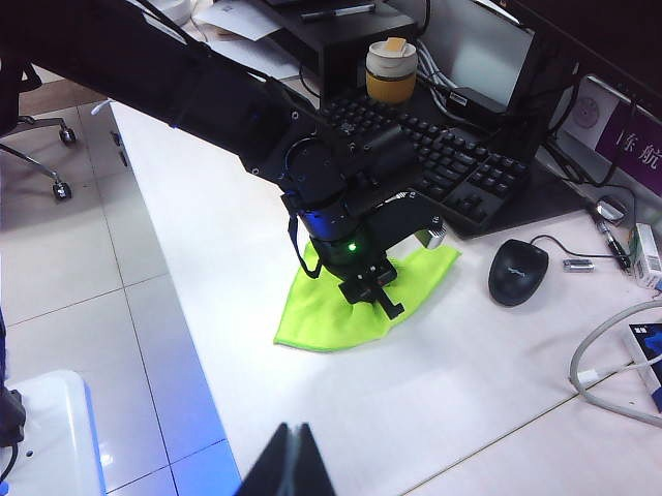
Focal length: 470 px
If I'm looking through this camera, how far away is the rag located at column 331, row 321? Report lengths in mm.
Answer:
539 mm
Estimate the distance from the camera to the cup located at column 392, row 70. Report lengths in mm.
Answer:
766 mm
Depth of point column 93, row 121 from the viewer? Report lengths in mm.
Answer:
2262 mm
